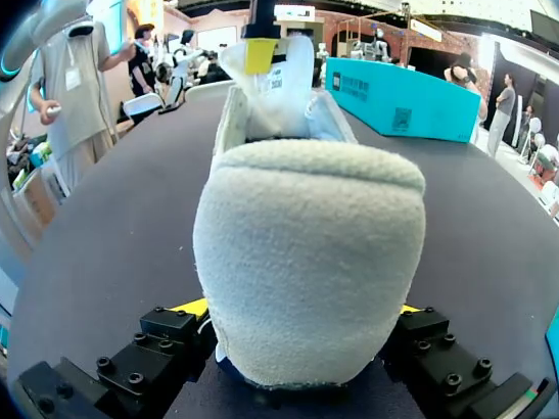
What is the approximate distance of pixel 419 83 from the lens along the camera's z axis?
28.2cm

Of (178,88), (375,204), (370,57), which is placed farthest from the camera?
(370,57)

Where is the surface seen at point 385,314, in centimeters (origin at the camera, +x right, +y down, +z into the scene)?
(3.2, 3.2, 5.4)

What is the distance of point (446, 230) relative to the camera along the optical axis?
0.170 metres

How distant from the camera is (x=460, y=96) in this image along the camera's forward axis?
0.293 metres

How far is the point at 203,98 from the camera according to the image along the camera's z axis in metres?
0.757

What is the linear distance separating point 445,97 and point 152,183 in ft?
1.800

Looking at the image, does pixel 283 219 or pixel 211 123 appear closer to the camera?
pixel 283 219

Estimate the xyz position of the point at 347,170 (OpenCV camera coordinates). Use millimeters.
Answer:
(16, -9, 48)

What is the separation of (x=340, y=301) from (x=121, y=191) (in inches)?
13.10

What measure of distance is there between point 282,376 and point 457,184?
1.071 feet

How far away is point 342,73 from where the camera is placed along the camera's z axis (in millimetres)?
456

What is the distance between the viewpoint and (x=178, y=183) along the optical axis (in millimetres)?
256

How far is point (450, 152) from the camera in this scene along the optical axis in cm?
31.8

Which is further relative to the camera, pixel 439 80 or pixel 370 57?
pixel 370 57

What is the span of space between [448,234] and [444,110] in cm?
32.9

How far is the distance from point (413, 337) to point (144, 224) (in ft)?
0.800

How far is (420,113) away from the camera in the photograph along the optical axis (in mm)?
324

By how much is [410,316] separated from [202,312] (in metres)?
0.089

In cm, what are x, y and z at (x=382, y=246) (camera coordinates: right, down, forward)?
(2.5, 0.9, 4.8)

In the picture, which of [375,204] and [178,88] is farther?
[178,88]

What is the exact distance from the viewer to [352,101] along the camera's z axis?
444 millimetres

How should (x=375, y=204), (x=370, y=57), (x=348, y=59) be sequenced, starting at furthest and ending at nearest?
(x=370, y=57) > (x=348, y=59) > (x=375, y=204)
